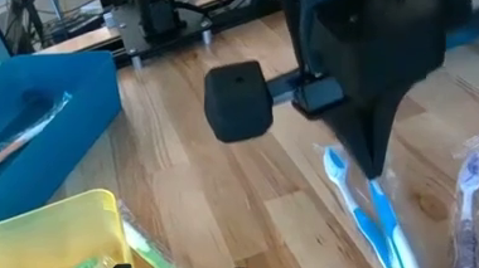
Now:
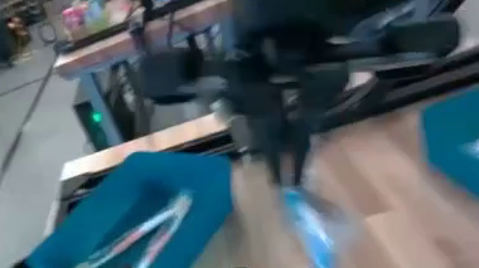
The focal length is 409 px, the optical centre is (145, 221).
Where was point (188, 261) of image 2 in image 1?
[68, 161]
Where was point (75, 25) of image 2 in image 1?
out of view
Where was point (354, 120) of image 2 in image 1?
[247, 20]
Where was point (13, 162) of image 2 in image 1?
out of view
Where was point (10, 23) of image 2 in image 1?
out of view
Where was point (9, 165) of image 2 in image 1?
out of view
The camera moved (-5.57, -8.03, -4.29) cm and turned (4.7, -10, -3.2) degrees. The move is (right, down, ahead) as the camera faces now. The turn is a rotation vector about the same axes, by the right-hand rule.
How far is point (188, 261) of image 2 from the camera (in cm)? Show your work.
Match in image 1: (68, 161)
Lens distortion: small
Without the rotation = (68, 161) rotated by (-4.7, 10, 3.2) degrees = (143, 194)
Disparity in y = 194 - 261 = -67 px
Pixels from centre = 194 - 221 = -27 px
Depth = (focal length * move down - pixels from centre * move ahead) / disparity = (409 * (-8.03) - (-27) * (-4.29)) / (-67) = (-3284.27 - 115.83) / (-67) = -3400.1 / (-67) = 50.7 cm
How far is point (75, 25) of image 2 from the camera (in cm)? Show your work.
Match in image 1: out of view, so can't triangulate
Estimated depth ~ 168.4 cm
